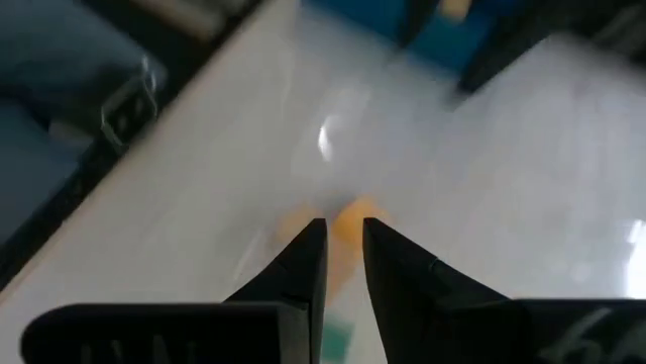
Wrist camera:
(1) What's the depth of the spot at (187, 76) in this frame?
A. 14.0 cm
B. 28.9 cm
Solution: B. 28.9 cm
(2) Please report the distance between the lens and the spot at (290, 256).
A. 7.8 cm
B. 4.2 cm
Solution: A. 7.8 cm
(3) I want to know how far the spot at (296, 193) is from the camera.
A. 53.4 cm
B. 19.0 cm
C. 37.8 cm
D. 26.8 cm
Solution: D. 26.8 cm
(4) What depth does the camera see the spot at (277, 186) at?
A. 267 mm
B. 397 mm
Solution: A. 267 mm
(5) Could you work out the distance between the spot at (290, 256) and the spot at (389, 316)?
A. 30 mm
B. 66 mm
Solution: A. 30 mm
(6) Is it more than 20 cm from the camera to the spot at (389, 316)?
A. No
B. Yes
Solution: A. No
